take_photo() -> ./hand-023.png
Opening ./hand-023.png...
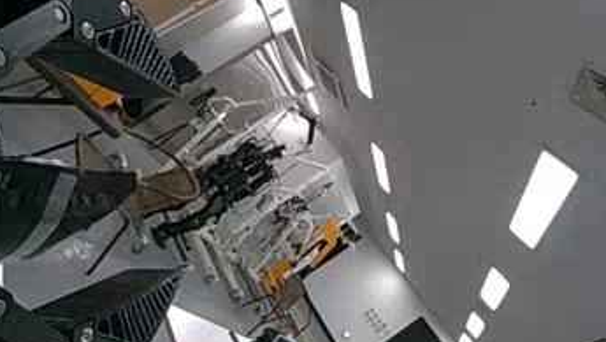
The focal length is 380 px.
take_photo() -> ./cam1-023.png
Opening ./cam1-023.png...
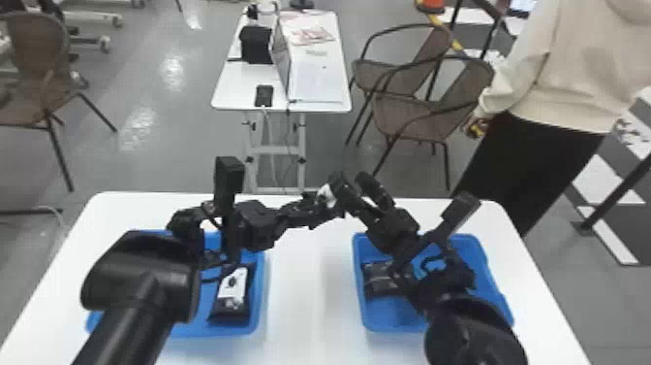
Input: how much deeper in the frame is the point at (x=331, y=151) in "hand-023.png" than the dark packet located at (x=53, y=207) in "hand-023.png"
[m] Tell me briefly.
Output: 6.96 m more distance.
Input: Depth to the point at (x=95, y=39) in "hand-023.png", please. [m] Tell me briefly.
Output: Maybe 0.13 m.
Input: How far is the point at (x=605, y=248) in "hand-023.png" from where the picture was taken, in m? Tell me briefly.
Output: The camera is 2.48 m from the point at (x=605, y=248) in "hand-023.png".
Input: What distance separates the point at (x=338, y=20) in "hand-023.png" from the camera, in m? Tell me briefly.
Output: It's 4.24 m away.
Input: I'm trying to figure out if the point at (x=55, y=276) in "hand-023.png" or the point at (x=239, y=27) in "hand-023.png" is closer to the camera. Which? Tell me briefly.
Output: That's the point at (x=55, y=276) in "hand-023.png".
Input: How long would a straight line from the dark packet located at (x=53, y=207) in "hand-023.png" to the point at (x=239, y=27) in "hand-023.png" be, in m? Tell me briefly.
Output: roughly 5.44 m
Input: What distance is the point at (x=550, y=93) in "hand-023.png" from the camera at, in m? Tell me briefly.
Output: It's about 2.16 m away.
